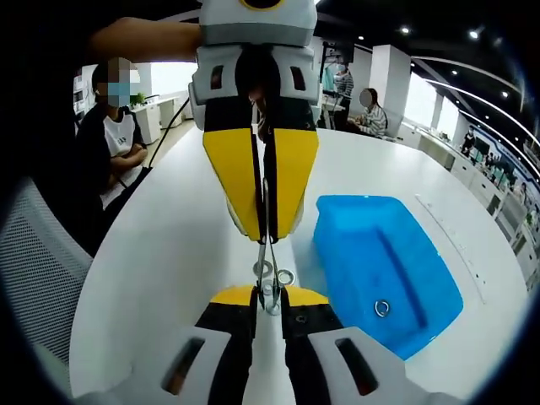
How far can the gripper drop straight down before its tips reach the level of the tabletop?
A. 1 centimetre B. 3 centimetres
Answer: B. 3 centimetres
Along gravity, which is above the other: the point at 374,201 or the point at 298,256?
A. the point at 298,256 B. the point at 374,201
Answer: B. the point at 374,201
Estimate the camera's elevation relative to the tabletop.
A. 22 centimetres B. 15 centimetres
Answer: B. 15 centimetres
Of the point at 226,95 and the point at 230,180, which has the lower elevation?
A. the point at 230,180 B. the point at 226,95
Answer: A. the point at 230,180
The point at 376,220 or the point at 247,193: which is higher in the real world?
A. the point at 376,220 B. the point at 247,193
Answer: B. the point at 247,193
